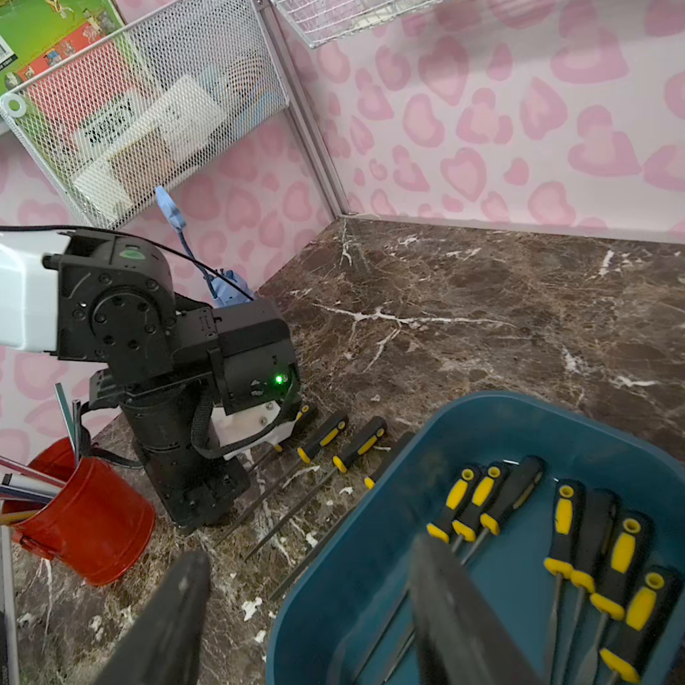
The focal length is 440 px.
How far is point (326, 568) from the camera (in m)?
0.298
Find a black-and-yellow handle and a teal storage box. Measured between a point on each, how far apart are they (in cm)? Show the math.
Black-and-yellow handle: at (626, 654), depth ≈ 23.4 cm
Teal storage box: at (495, 425), depth ≈ 33.8 cm
Gap in the image plane ≈ 9.4 cm
Depth gap = 33.8 − 23.4 = 10.4 cm
Straight-line distance = √(gap in the image plane² + depth gap²) = √(9.4² + 10.4²) = 14.0 cm
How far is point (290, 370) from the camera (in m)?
0.314
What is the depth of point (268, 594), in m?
0.367
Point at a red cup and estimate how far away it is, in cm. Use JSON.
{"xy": [94, 528], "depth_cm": 42.6}
